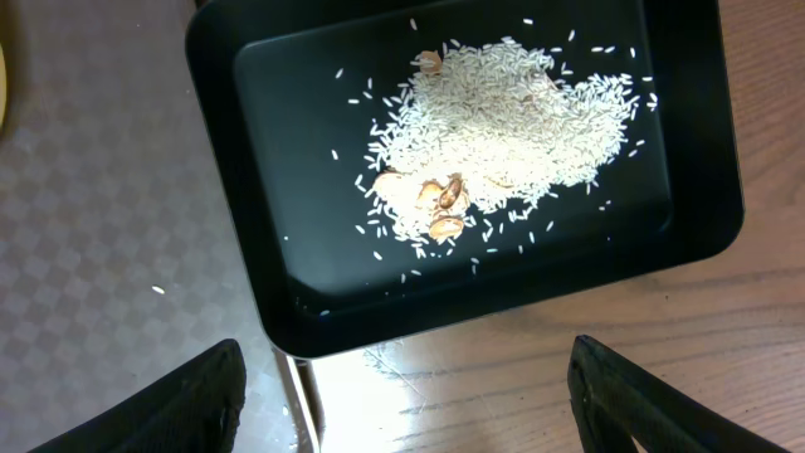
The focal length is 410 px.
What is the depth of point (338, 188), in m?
0.24
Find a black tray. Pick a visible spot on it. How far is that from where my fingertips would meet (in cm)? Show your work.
Where the fingertips would meet: pixel (397, 374), depth ~ 9.5 cm
Black tray: pixel (269, 48), depth ~ 23.4 cm
Forward = object depth - fingertip depth = 23.4 - 9.5 = 13.9 cm
Right of the fingertips ~ -7.4 cm
Down from the fingertips ~ -13.6 cm
Straight-line distance = sqrt(forward**2 + right**2 + down**2) = sqrt(13.9**2 + (-7.4)**2 + (-13.6)**2) = 20.8 cm
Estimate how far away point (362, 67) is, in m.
0.24
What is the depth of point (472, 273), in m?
0.26
